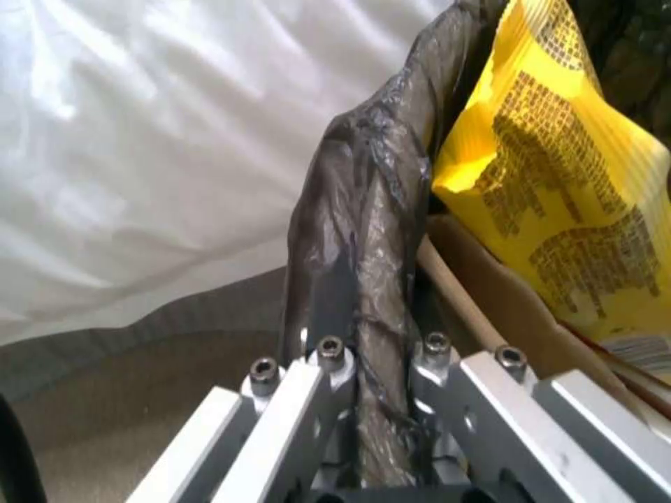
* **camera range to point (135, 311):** 35.0 centimeters.
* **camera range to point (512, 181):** 11.3 centimeters.
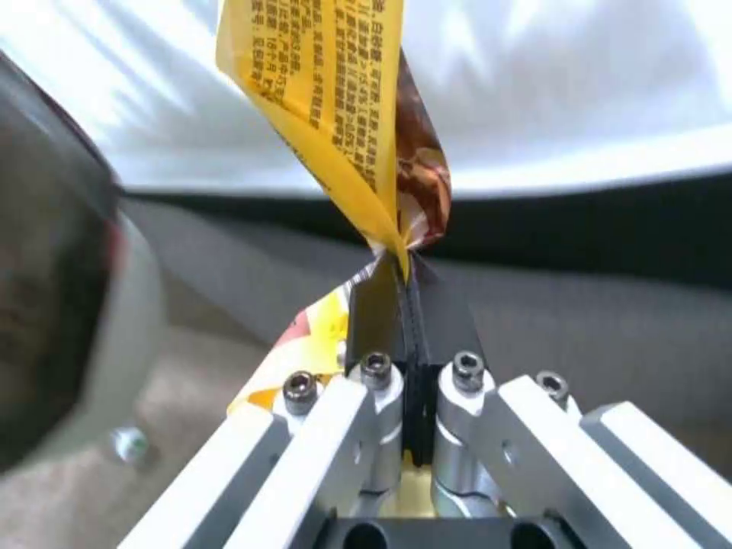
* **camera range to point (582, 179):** 25.3 centimeters.
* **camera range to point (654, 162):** 23.2 centimeters.
